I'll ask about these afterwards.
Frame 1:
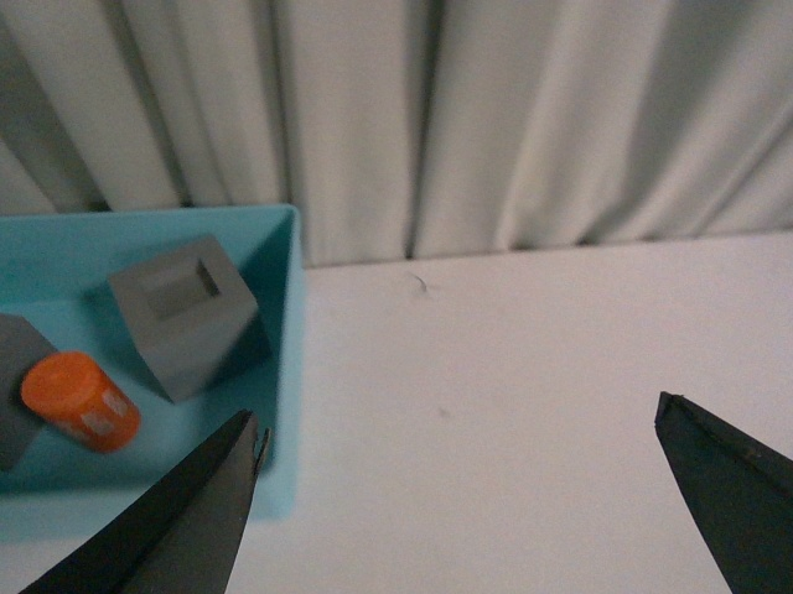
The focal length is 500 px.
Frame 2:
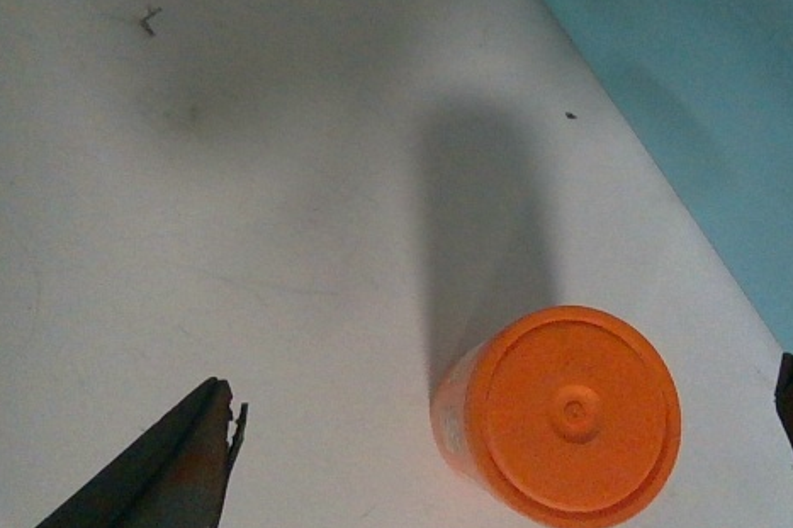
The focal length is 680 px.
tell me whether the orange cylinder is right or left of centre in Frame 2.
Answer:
Right.
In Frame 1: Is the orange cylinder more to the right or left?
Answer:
Left.
